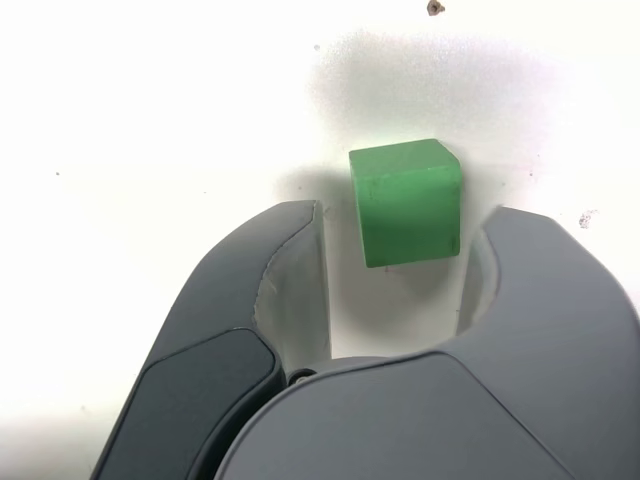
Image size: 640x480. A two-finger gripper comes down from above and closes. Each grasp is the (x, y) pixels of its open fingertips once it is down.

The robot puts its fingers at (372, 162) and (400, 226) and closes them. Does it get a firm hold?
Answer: No

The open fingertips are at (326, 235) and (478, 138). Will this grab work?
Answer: Yes

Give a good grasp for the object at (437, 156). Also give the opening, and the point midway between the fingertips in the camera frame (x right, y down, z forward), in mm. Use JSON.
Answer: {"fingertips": [[329, 201], [466, 184]], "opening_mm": 61, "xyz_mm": [36, -21, 173]}

